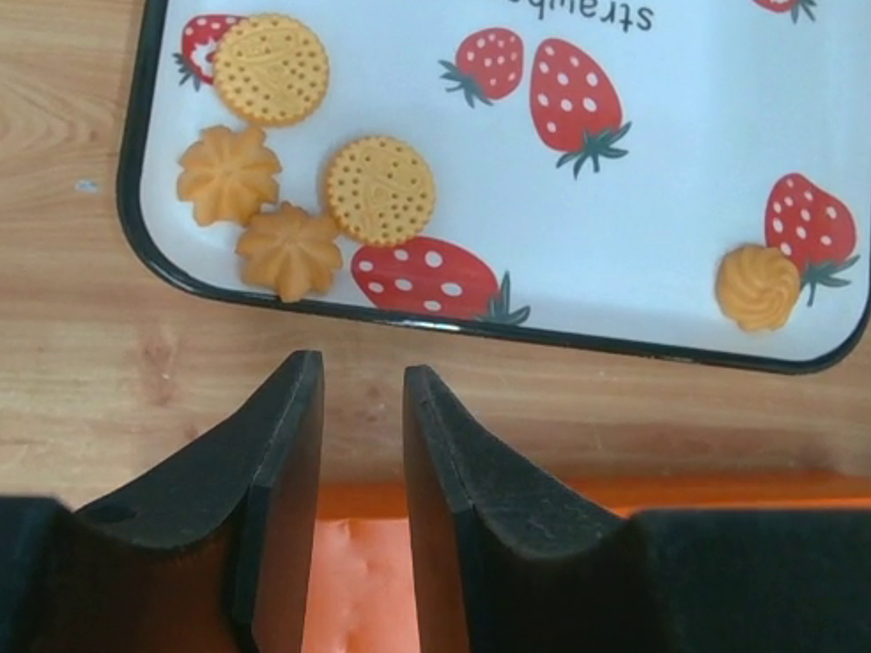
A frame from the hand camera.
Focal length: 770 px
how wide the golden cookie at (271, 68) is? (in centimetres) 4.8
